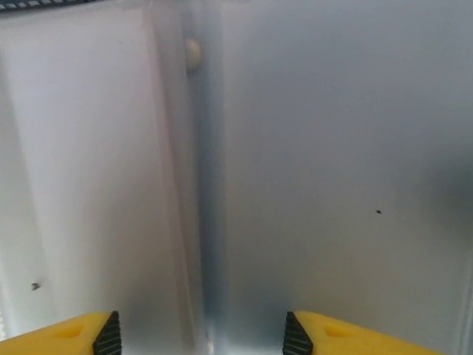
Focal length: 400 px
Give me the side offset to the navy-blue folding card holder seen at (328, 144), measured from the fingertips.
1.1 inches to the right to line up with the navy-blue folding card holder.

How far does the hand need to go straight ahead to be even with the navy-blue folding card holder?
0.6 inches from the fingertips.

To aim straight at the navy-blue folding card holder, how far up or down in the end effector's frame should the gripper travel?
Around 1.6 inches up, I think.

